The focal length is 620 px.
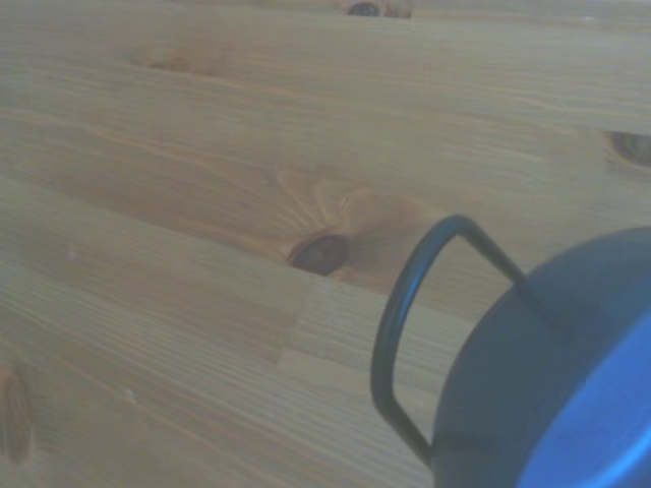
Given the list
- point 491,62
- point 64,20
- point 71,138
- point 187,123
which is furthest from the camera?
point 64,20

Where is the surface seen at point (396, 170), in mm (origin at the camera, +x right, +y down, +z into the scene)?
(34, -36, 290)

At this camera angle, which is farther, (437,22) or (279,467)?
(437,22)

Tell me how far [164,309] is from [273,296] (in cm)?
6.1

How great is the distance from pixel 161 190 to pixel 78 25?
6.46 inches

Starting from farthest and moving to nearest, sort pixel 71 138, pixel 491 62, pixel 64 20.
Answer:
pixel 64 20 > pixel 71 138 > pixel 491 62

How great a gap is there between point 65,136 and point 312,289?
0.683ft

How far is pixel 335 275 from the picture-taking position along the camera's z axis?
0.284 meters

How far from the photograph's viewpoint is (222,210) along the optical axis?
32.2 cm

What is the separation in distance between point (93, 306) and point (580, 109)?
25.6 cm

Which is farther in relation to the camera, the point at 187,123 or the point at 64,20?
the point at 64,20

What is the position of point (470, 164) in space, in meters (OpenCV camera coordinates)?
(0.065, -0.037, 0.276)

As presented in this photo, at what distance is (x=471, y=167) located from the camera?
0.904 ft

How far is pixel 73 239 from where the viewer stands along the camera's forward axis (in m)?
0.357

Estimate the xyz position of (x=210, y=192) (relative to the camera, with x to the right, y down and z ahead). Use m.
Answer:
(-0.060, -0.029, 0.330)

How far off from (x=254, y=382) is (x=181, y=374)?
1.58 inches

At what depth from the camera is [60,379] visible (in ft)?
1.068

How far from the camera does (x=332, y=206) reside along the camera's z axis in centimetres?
29.7

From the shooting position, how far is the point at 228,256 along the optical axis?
311 millimetres

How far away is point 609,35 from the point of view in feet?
0.889

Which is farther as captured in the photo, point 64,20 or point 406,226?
point 64,20

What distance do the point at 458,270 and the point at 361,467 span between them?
0.089 metres

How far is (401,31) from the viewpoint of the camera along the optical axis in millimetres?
317
